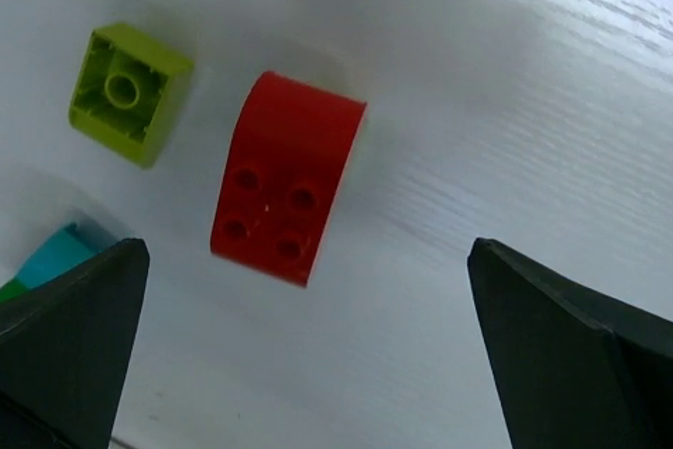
Pulling a string tight with the yellow-green brick seen at (133, 78) as the anchor and the red lego seen at (296, 130) as the far end, which way does it stretch in the image, right or left?
Right.
Counting objects from the left edge of the photo, would the red lego seen at (296, 130) be counted before the yellow-green brick seen at (133, 78)?
No.
